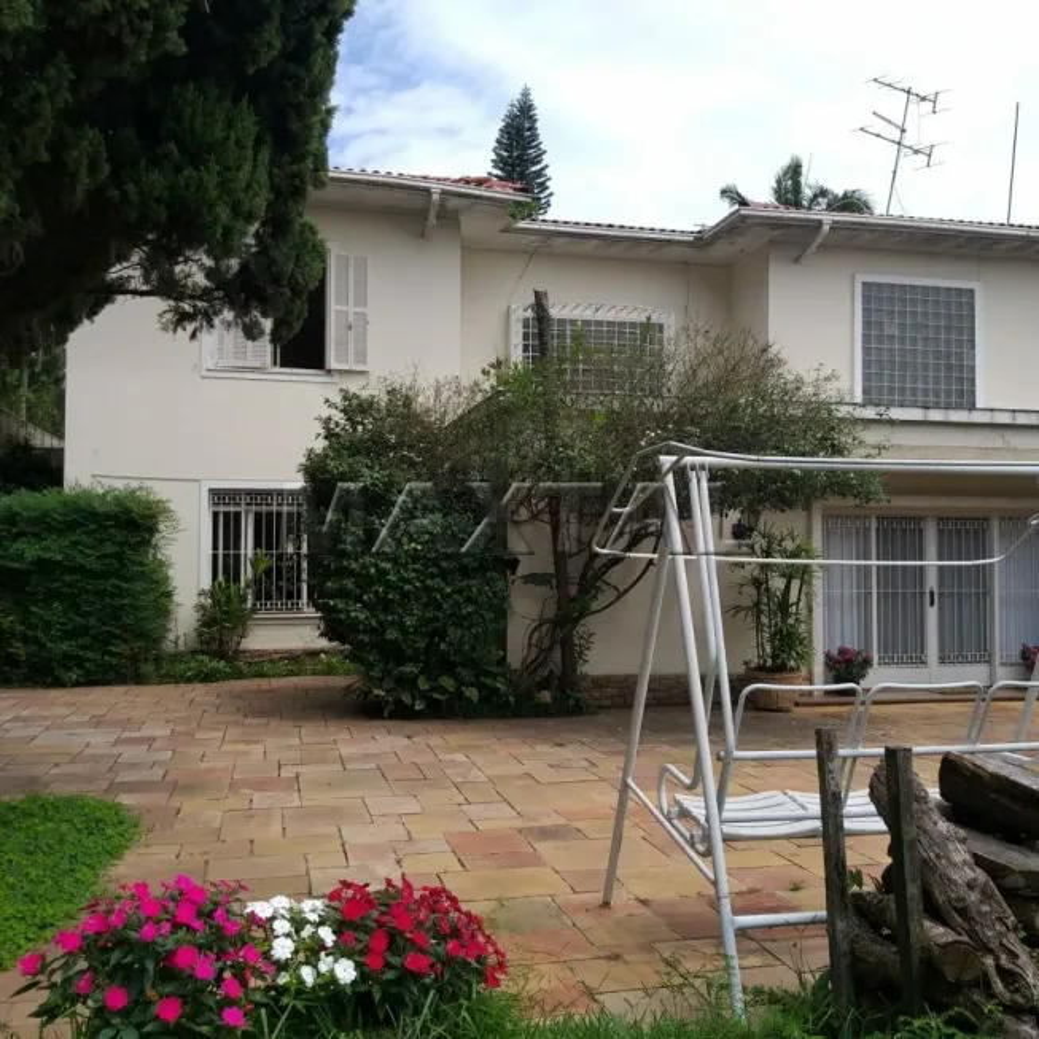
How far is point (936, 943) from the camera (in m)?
2.949
